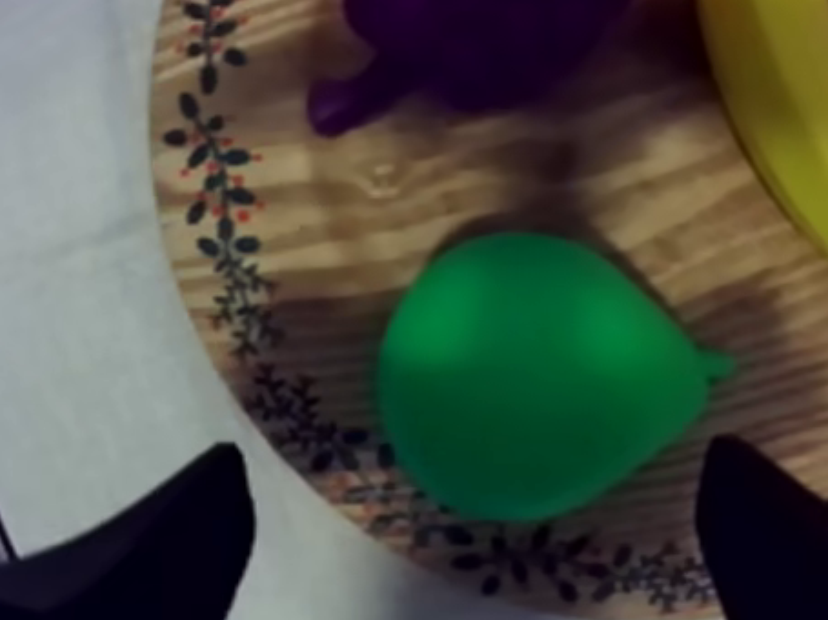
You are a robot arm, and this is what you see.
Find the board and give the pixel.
(310, 200)

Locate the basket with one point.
not in the image

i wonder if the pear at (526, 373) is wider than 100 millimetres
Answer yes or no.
no

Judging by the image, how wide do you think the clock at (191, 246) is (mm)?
not found

